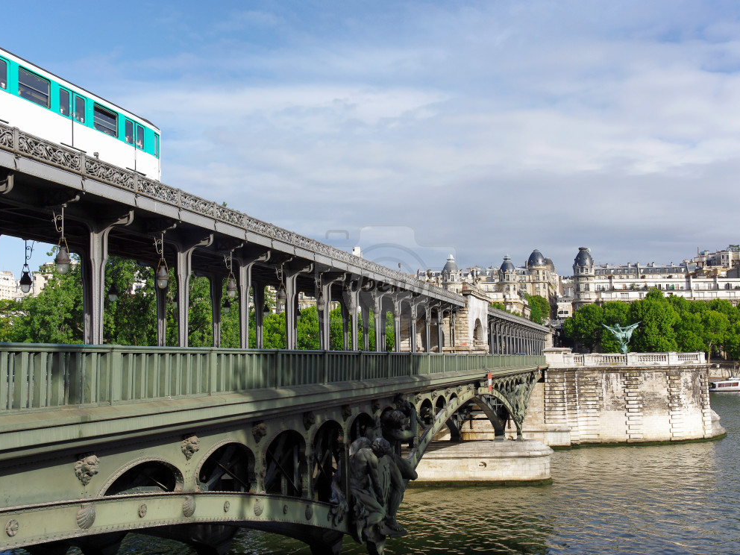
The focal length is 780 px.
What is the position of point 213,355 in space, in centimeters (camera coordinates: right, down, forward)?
(-268, 134, 1351)

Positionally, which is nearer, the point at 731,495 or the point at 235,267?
the point at 235,267

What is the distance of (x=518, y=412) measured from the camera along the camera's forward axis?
48.2 metres

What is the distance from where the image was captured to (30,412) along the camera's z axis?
9.42 metres

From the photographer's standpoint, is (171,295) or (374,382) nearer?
(374,382)

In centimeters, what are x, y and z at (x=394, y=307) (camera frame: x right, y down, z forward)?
(106, 128, 3311)

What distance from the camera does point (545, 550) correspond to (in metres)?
28.4

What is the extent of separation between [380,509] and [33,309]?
34.6 metres

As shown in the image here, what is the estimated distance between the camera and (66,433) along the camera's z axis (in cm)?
949

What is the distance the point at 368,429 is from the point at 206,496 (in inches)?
234

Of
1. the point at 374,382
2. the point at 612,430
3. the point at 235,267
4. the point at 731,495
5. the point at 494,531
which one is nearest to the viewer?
the point at 374,382

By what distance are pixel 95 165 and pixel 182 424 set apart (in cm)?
489

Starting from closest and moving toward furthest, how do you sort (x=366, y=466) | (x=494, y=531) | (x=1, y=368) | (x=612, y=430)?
(x=1, y=368) → (x=366, y=466) → (x=494, y=531) → (x=612, y=430)

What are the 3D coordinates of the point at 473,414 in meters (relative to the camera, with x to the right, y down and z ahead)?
(6.97, 9.24, 52.67)

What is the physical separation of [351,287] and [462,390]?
786cm

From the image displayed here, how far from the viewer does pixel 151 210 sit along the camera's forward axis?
49.6 ft

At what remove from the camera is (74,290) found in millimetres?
45889

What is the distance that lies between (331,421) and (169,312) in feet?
105

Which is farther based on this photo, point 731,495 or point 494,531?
point 731,495

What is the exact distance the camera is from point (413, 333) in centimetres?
3646

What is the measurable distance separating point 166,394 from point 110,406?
1554 mm

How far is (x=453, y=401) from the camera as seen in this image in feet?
99.5

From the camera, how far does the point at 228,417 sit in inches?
514
